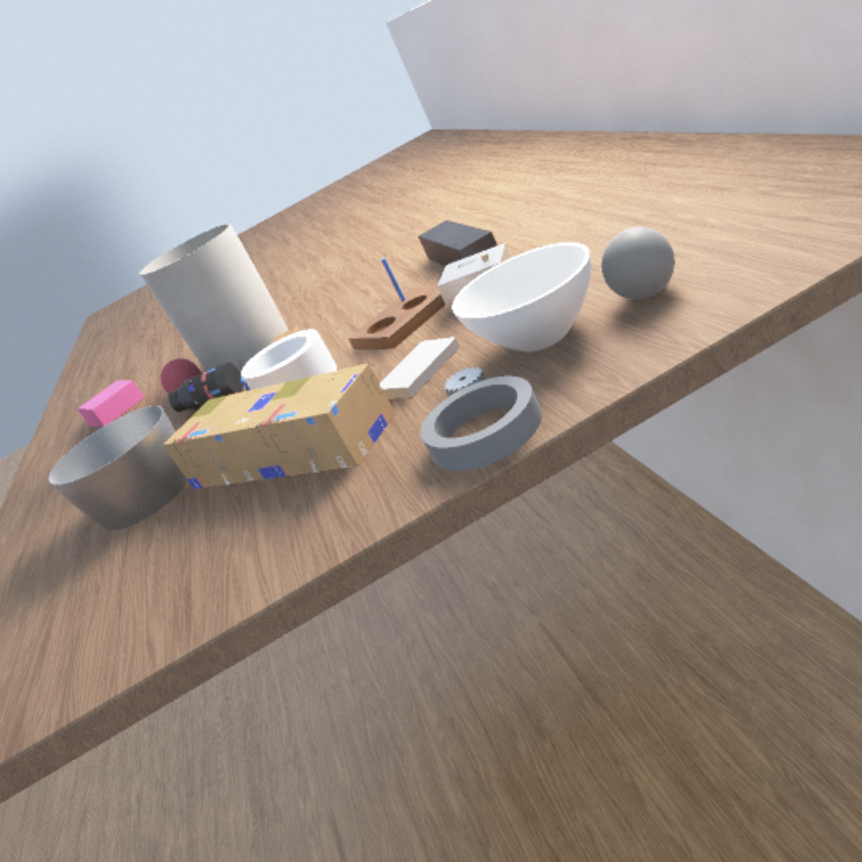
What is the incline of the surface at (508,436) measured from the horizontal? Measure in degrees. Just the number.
89
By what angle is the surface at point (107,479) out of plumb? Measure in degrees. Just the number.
6
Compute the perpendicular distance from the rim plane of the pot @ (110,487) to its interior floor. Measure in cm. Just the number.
7.4
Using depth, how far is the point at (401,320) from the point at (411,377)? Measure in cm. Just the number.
17.2
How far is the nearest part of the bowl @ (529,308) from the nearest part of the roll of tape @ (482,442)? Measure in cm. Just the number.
4.9
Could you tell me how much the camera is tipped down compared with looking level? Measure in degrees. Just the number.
26
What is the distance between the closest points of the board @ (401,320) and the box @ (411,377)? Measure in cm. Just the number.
6.5
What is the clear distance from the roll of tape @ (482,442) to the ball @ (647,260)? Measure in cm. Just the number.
14.1
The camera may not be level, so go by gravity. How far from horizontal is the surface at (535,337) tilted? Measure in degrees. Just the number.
50
